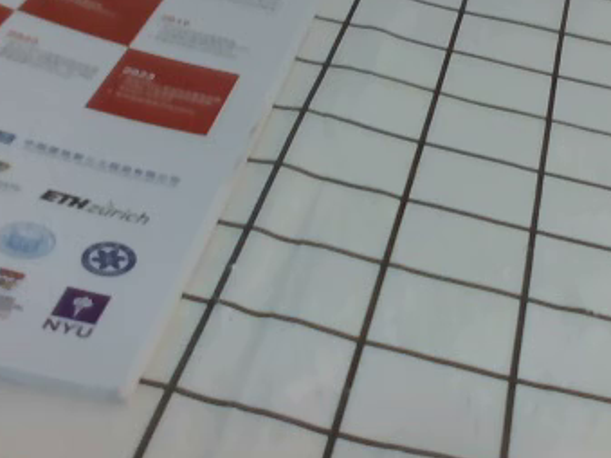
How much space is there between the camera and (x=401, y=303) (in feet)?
1.157

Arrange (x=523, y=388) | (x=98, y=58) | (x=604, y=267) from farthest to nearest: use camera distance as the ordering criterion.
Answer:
(x=98, y=58) > (x=604, y=267) > (x=523, y=388)

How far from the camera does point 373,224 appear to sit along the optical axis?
38.2 centimetres

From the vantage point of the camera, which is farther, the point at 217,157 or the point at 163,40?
the point at 163,40

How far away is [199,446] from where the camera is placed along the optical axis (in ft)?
0.977

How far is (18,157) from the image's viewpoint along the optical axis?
0.380 m

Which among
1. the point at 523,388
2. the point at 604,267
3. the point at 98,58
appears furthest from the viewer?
the point at 98,58

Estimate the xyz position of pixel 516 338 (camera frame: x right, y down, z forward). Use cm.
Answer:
(6.8, 3.5, 34.9)

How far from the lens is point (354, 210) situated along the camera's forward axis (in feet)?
1.270

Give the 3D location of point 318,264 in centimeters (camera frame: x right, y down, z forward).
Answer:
(0.4, 1.2, 36.2)

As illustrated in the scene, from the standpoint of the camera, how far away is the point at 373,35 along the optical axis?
1.585ft

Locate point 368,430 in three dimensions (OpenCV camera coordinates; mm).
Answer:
(18, 58, 310)

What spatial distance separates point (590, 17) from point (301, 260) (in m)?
0.241

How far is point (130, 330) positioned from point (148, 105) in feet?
0.390

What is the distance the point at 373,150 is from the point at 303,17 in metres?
0.097

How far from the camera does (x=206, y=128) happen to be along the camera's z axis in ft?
1.350

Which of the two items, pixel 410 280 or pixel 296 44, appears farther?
pixel 296 44

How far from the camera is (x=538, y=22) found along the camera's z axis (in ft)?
1.686

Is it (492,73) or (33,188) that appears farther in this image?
(492,73)

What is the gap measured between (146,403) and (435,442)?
0.271 feet

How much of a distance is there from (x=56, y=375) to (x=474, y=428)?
4.74 inches

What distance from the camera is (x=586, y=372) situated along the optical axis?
341 mm

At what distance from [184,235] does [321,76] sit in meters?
0.119
